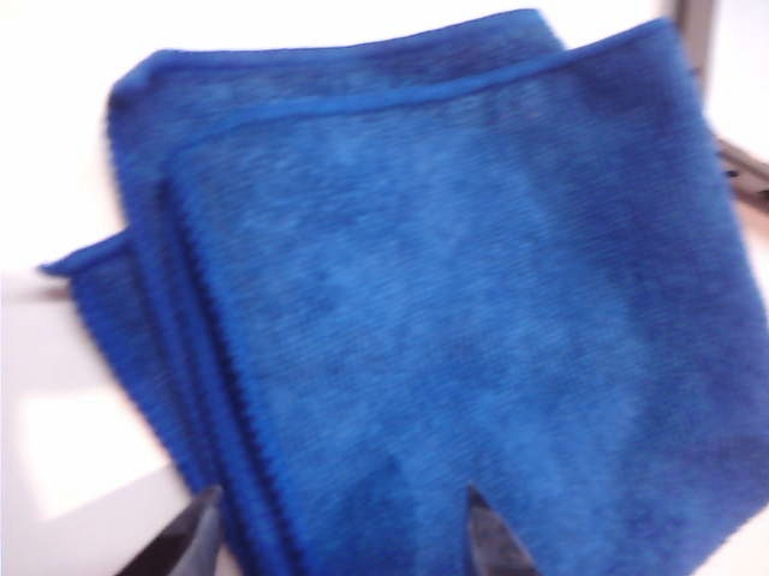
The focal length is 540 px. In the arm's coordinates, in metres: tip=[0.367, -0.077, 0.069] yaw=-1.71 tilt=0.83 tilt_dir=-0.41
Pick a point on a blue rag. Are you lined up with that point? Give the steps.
Blue rag: pixel (447, 282)
Where the gripper would land, going straight down: (321, 497)
Error right in the image ~ 0.029 m
Error up in the image ~ 0.051 m
Image right, in the arm's axes = (cos(yaw), sin(yaw)) = (cos(-1.71), sin(-1.71)) = (-0.139, -0.990)
Image up, in the arm's axes = (-sin(yaw), cos(yaw)) = (0.990, -0.139)
Move = error right * image right + error up * image up = 0.029 * (-0.139, -0.990) + 0.051 * (0.990, -0.139) = (0.046, -0.036) m
New position = tip + move = (0.367, -0.077) + (0.046, -0.036) = (0.413, -0.113) m
Distance to move = sqrt(0.046**2 + (-0.036)**2) = 0.058 m
Lined up (within 0.02 m)? 0.058 >= 0.02, so no
